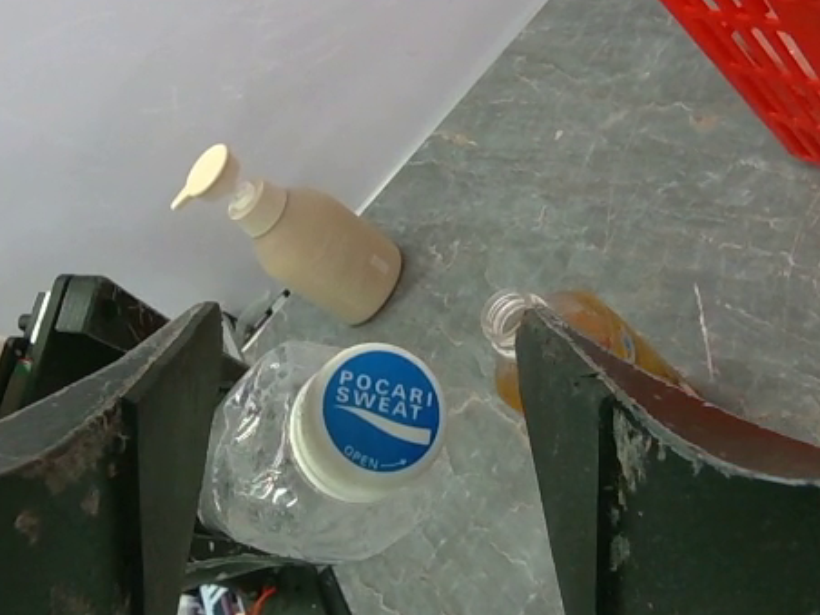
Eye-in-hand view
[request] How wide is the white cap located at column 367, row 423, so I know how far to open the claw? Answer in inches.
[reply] 1.3 in
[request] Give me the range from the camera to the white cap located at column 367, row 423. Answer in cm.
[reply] The white cap located at column 367, row 423 sits about 14.3 cm away.
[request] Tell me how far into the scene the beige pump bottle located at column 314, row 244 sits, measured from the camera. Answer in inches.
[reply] 23.3 in or so.
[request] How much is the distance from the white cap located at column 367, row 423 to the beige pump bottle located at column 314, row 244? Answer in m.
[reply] Roughly 0.451 m.
